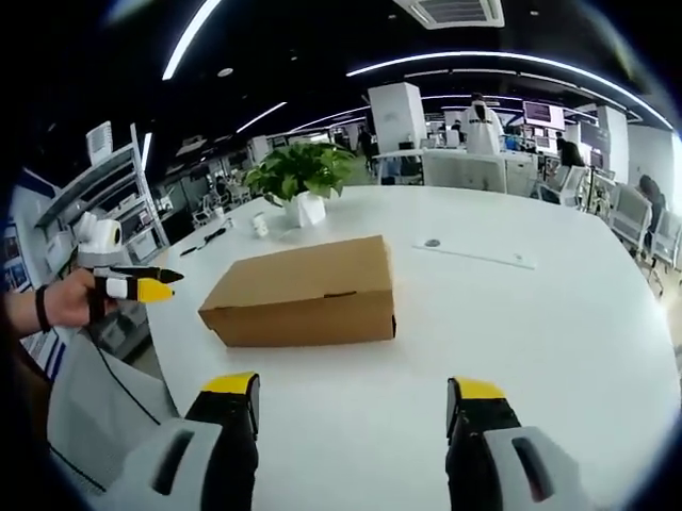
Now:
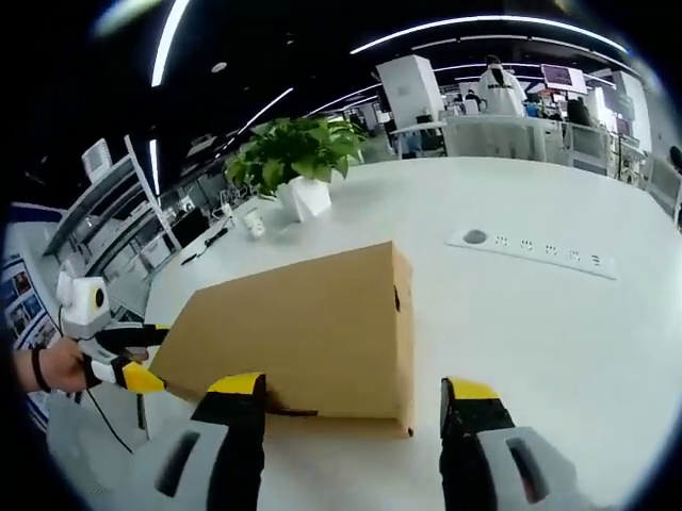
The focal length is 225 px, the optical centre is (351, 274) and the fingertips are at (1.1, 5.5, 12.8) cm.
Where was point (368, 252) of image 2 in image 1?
[363, 241]
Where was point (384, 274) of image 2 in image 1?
[379, 255]
